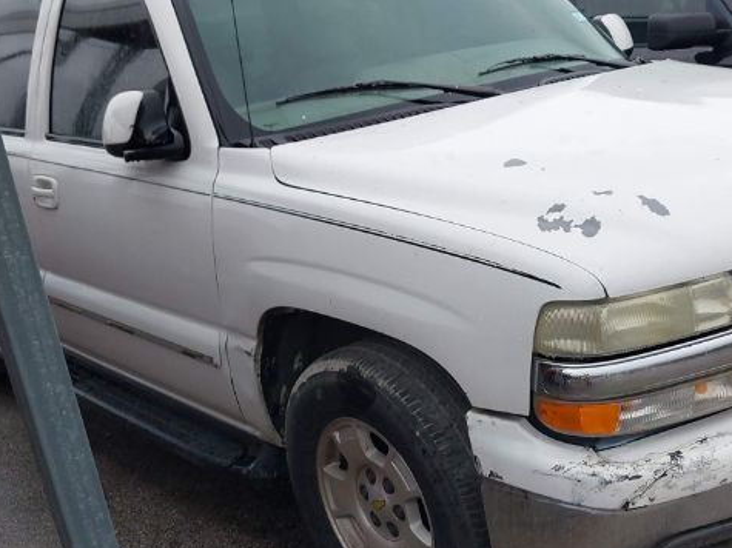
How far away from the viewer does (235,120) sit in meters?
3.40

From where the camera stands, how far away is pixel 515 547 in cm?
257

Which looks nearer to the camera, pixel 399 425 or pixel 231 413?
pixel 399 425

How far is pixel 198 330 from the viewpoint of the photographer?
356 centimetres

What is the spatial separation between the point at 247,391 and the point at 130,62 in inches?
45.8

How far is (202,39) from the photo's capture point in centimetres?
355

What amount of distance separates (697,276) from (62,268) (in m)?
2.52

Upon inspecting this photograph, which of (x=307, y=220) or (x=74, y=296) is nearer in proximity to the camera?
(x=307, y=220)

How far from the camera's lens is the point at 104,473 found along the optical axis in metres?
4.62

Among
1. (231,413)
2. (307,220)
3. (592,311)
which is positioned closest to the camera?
(592,311)

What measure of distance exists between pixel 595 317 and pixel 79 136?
2268 millimetres

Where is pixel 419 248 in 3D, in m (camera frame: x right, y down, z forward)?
(0.13, -0.06, 2.68)

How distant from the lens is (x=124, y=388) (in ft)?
14.1

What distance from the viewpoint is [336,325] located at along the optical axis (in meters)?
3.15

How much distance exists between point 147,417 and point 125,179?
2.74 feet

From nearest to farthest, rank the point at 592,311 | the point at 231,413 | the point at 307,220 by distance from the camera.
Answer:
the point at 592,311 < the point at 307,220 < the point at 231,413

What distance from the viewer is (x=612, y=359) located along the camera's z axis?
244 centimetres

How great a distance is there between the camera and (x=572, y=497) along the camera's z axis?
2427mm

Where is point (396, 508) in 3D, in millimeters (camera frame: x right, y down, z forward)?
(79, 604, 2959)

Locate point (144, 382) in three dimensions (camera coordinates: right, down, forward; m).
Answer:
(-0.78, 0.38, 4.09)

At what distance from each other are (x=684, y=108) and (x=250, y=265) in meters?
1.31

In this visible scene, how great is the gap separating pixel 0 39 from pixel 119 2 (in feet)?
3.37
